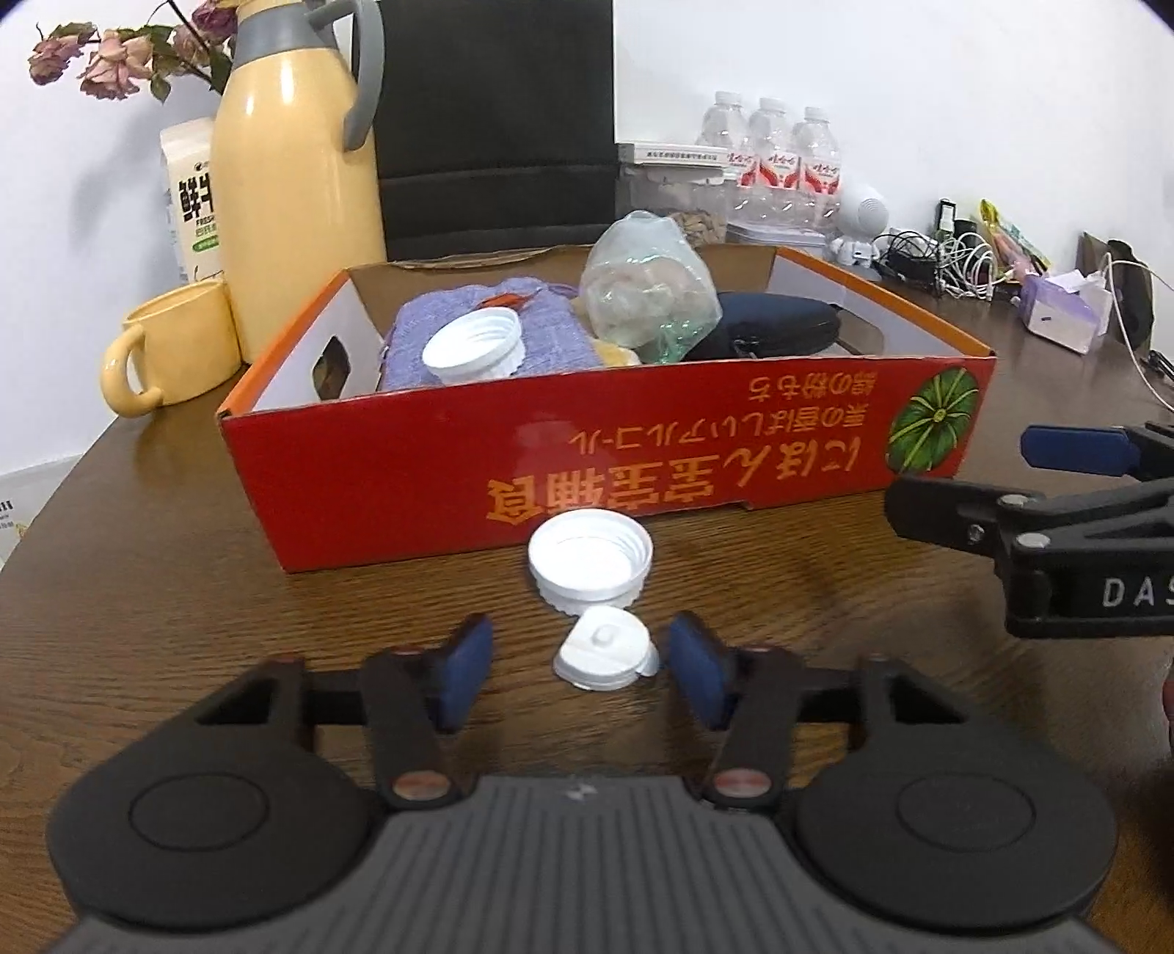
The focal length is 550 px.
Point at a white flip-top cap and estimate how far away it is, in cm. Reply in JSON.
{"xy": [609, 647], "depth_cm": 15.6}
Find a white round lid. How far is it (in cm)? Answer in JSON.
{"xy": [585, 555], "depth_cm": 18.1}
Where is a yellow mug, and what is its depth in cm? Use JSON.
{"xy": [181, 346], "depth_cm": 31.7}
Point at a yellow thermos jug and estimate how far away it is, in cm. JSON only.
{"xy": [295, 180], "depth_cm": 30.1}
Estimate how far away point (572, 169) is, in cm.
46.1
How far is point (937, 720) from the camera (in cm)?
7.2
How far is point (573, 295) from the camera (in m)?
0.276
